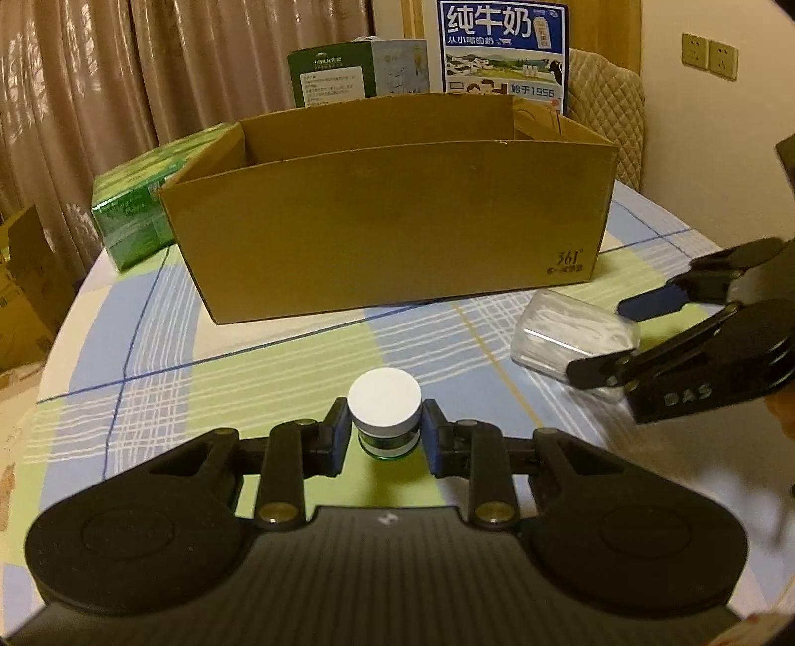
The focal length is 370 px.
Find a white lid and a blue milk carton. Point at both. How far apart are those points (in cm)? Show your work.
White lid: pixel (385, 410), depth: about 14.0 cm
Blue milk carton: pixel (502, 55), depth: about 49.4 cm
Gap in the image plane: about 51.9 cm
Depth gap = 49.4 - 14.0 = 35.4 cm
Total distance = sqrt(gap in the image plane^2 + depth gap^2) = sqrt(51.9^2 + 35.4^2) = 62.8 cm
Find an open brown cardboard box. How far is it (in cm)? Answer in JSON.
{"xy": [388, 219], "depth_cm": 24.4}
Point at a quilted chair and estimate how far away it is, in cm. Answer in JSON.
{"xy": [611, 120], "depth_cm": 67.2}
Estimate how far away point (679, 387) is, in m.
0.112
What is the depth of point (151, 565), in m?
0.039
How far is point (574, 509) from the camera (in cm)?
5.6
